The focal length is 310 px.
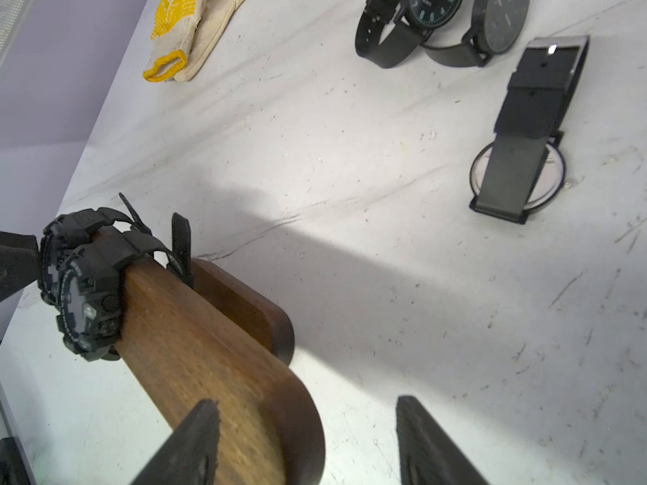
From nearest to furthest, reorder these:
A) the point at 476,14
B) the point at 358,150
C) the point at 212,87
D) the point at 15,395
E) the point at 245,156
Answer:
the point at 476,14
the point at 358,150
the point at 245,156
the point at 212,87
the point at 15,395

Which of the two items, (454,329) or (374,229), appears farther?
(374,229)

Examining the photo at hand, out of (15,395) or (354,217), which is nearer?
(354,217)

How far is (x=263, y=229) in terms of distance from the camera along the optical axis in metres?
0.24

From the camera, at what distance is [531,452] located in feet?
0.46

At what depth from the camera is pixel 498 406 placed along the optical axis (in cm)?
15.0

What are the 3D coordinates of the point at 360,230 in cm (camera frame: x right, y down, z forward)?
(2.3, -0.7, 20.4)

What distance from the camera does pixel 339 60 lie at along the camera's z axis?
25.1 cm

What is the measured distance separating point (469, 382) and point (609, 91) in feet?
0.49

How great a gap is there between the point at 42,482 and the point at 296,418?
380mm

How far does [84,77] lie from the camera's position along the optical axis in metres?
0.48

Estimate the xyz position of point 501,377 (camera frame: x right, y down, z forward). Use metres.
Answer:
(0.082, 0.058, 0.152)

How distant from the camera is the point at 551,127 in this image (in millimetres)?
144

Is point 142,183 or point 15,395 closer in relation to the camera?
point 142,183

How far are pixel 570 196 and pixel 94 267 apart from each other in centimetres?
24.1

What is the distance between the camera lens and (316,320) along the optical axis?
20.4 centimetres

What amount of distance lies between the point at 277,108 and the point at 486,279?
20.8cm

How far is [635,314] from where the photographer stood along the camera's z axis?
5.41 inches

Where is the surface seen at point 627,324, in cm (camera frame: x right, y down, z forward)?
(12.4, 3.1, 13.8)

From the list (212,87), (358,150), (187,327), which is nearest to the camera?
(187,327)

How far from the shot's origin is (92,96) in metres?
0.49

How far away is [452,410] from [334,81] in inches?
8.74

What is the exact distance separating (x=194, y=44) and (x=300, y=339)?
0.34m
